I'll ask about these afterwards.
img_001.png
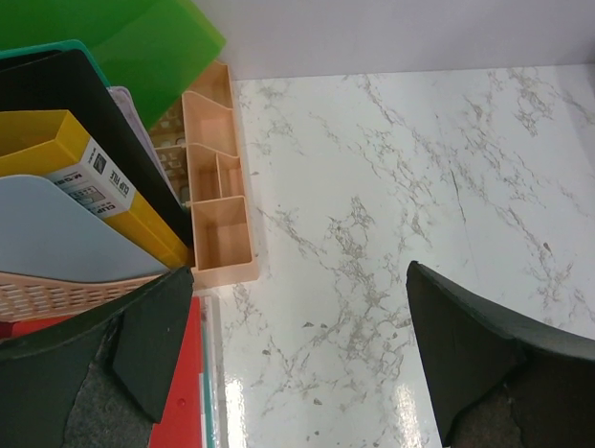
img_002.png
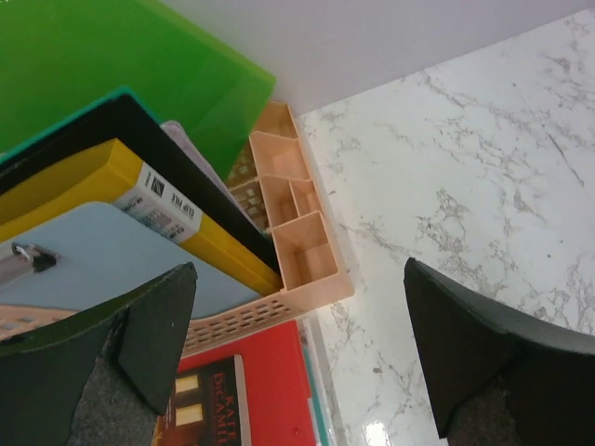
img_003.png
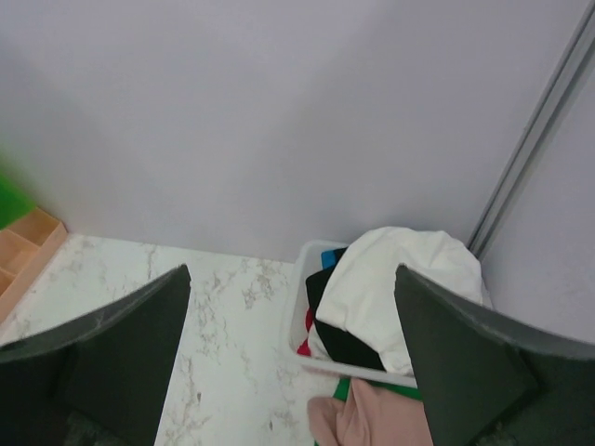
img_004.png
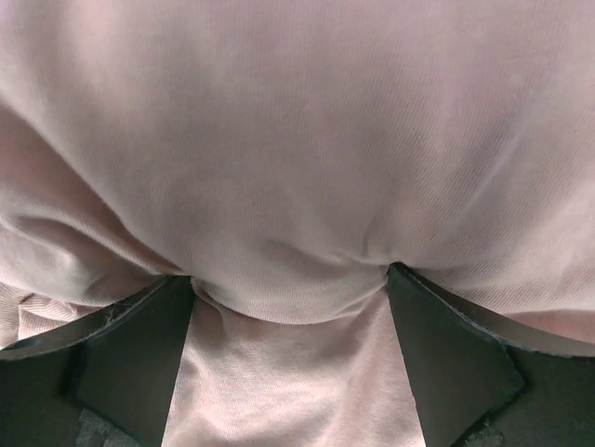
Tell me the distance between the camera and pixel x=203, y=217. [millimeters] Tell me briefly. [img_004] The camera is separated from pixel x=203, y=217 by 119 mm.
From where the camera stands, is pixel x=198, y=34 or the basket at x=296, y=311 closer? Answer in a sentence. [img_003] For pixel x=198, y=34 versus the basket at x=296, y=311, closer to the camera is pixel x=198, y=34.
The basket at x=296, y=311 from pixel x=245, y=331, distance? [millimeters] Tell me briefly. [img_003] Straight-line distance, the basket at x=296, y=311 to pixel x=245, y=331: 127 mm.
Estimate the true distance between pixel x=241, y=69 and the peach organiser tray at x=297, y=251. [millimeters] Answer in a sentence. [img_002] The straight-line distance between pixel x=241, y=69 and the peach organiser tray at x=297, y=251 is 249 mm.
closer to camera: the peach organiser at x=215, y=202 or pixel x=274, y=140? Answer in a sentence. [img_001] Of pixel x=274, y=140 and the peach organiser at x=215, y=202, the one nearer the lens is the peach organiser at x=215, y=202.
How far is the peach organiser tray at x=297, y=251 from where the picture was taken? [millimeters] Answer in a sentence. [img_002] The distance from the camera to the peach organiser tray at x=297, y=251 is 496 mm.
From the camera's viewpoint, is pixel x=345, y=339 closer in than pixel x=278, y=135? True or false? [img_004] false
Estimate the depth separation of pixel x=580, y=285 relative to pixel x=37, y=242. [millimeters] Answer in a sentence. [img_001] Along the optical axis, pixel x=580, y=285 lies beyond pixel x=37, y=242 by 237 mm.
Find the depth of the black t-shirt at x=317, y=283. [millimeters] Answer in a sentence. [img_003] The depth at the black t-shirt at x=317, y=283 is 648 mm.
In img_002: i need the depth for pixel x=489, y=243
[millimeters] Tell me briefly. Measured from the camera, pixel x=489, y=243 is 439 mm away.
